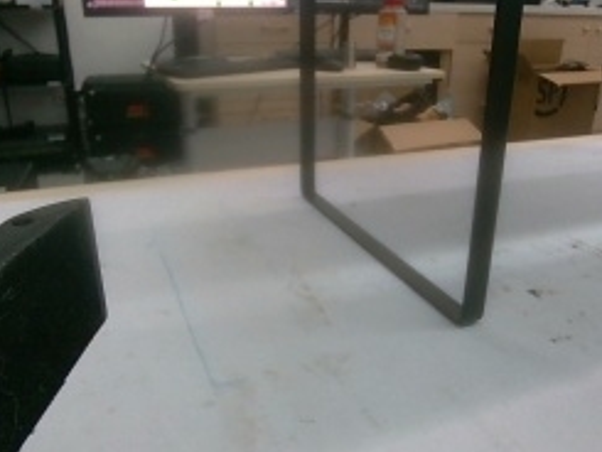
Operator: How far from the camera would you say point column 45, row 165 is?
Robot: That's 2.51m.
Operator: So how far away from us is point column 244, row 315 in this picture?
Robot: About 0.26m.
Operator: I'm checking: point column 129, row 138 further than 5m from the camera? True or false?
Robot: false
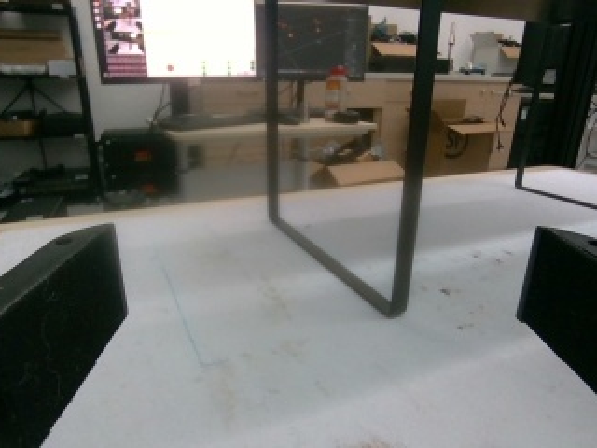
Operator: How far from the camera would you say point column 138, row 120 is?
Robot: That's 2.91m.
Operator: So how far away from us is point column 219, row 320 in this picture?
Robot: About 0.24m.
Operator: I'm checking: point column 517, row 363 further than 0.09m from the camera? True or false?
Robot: true
